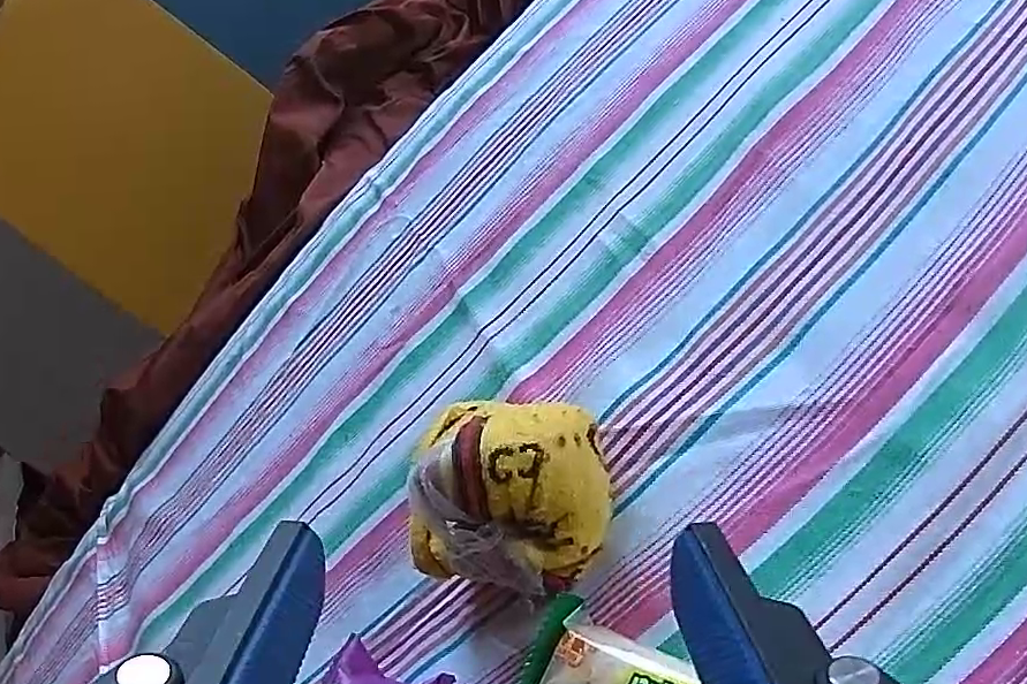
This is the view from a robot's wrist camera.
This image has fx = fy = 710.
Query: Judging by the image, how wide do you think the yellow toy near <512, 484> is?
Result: About 6.2 cm
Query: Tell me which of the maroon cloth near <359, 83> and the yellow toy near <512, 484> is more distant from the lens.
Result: The maroon cloth
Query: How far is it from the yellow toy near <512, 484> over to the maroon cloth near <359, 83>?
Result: About 46.5 cm
